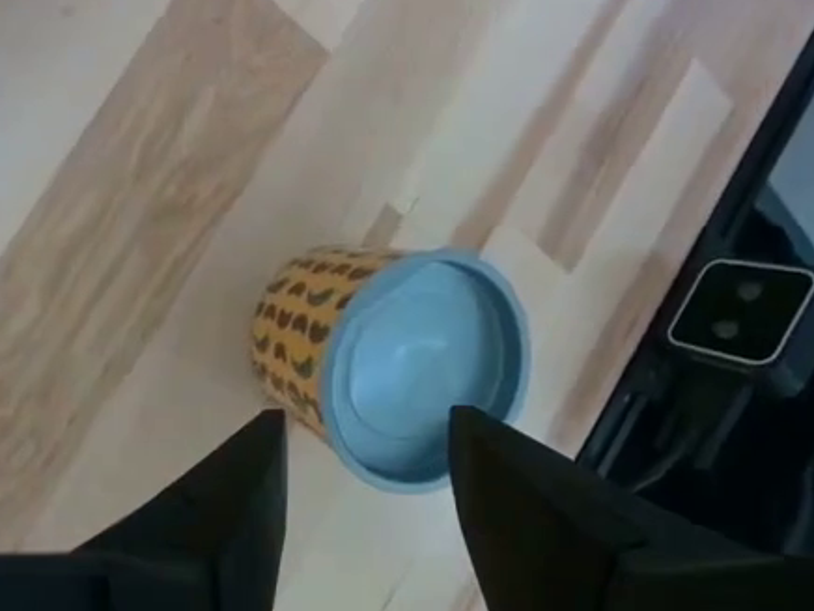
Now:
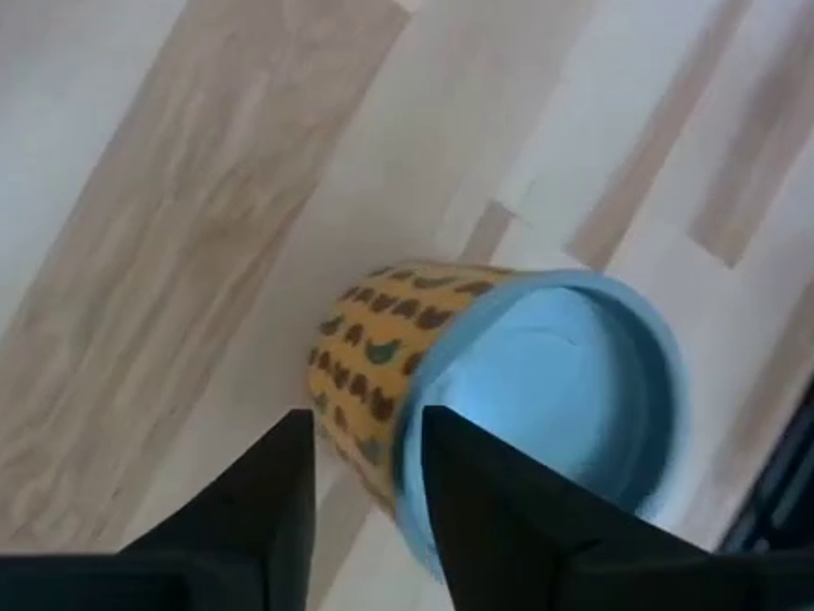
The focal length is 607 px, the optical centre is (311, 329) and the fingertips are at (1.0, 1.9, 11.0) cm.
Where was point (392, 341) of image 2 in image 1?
[325, 293]
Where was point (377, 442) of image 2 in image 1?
[311, 364]
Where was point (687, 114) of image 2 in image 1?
[540, 148]
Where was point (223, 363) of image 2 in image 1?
[170, 315]
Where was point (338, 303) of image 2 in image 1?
[281, 270]
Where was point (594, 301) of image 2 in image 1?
[467, 274]
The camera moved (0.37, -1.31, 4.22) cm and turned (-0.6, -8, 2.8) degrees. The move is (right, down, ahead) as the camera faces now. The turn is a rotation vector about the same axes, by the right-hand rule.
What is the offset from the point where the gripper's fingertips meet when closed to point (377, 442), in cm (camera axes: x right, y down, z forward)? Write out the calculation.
Match in image 1: (311, 364)
Lens distortion: small
Without the rotation = (311, 364) rotated by (0.6, 8, -2.8) degrees = (398, 356)
Disparity in y = 356 - 442 = -86 px
Pixels from centre = 356 - 329 = 27 px
Depth = (focal length · move down - pixels from centre · move ahead) / disparity = (607 · (-1.31) - 27 · 4.22) / (-86) = (-795.17 - 113.94) / (-86) = -909.11 / (-86) = 10.6 cm
Right of the camera = (x - centre x) · depth / focal length = (377 - 311) · 10.6 / 607 = 1.2 cm
Down from the camera = (y - centre y) · depth / focal length = (442 - 329) · 10.6 / 607 = 2.0 cm
From the fingertips = (right, down, depth) - fingertips = (1.2, 2.0, 10.6) - (1.0, 1.9, 11.0) = (0.2, 0.1, -0.4) cm
Between the fingers? yes
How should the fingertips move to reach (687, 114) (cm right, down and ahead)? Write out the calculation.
Match in image 1: (540, 148)
Lens distortion: too large to triangulate
Depth by eye ≈ 19.5 cm
Right of the camera ≈ 12.2 cm
Down from the camera ≈ -7.0 cm
From the fingertips = (right, down, depth) - fingertips = (12.2, -7.0, 19.5) - (1.0, 1.9, 11.0) = (11.2, -8.9, 8.5) cm
Between the fingers? no
